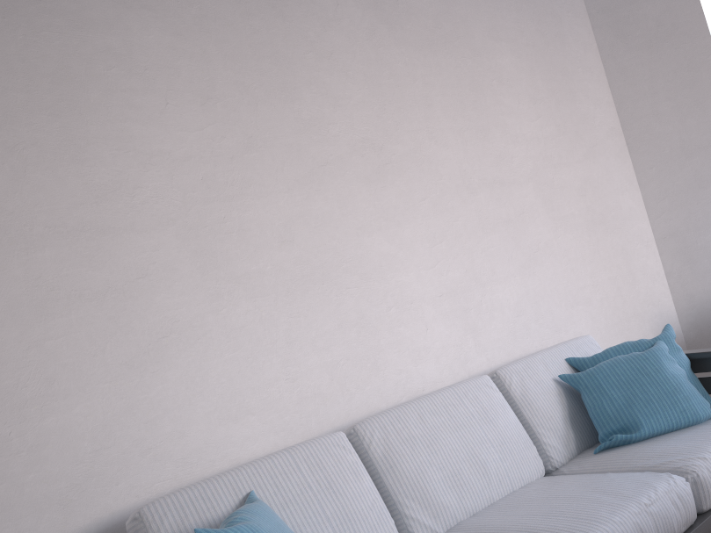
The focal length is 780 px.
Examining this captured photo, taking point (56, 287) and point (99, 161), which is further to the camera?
point (99, 161)

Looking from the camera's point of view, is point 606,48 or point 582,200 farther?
point 606,48

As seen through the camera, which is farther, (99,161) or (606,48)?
(606,48)

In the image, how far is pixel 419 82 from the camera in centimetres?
310

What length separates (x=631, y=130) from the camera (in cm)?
405

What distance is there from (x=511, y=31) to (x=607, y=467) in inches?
82.0

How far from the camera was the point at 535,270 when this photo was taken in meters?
3.30

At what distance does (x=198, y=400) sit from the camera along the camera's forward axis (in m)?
2.18

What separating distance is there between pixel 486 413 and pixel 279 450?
76 centimetres

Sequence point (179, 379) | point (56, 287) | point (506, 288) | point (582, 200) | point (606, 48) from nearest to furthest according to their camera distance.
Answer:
1. point (56, 287)
2. point (179, 379)
3. point (506, 288)
4. point (582, 200)
5. point (606, 48)

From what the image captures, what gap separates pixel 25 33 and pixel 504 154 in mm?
1968

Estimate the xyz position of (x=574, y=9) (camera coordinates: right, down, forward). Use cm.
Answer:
(114, -134, 403)

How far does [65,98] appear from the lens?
7.02ft

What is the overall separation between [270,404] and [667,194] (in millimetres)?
2653

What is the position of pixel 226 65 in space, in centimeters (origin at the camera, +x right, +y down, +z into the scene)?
(-41, -64, 251)

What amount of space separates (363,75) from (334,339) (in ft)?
3.36

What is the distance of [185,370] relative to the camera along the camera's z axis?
7.14 feet

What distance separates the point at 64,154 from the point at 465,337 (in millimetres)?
1549

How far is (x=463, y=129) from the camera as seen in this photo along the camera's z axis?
321 cm

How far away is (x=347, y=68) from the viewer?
9.37 feet

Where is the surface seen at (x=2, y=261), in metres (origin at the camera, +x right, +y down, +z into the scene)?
(-0.86, -0.01, 1.94)

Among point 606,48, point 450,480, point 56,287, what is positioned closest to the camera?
point 56,287

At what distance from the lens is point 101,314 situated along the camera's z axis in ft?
6.77
